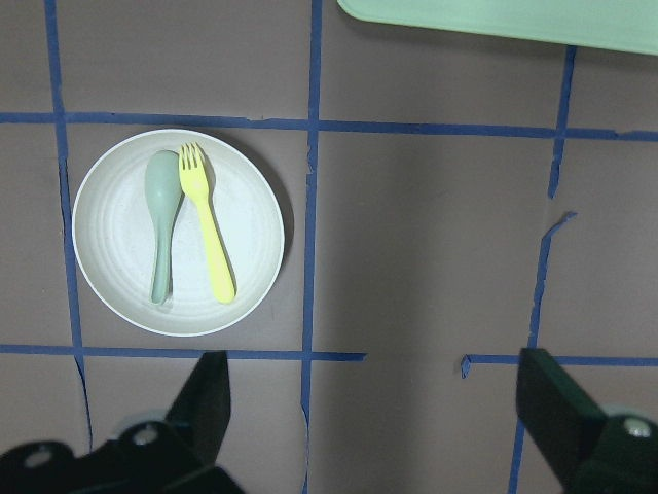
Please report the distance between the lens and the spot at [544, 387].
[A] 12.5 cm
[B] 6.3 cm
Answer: A
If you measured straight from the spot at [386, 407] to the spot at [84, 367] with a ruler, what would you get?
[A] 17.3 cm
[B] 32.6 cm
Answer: B
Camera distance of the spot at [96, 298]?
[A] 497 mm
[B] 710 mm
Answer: A
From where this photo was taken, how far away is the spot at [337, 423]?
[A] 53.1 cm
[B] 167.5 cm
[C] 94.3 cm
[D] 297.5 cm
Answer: A
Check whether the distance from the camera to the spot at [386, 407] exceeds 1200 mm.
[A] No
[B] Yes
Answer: A
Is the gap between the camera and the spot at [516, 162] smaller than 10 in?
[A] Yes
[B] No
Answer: B
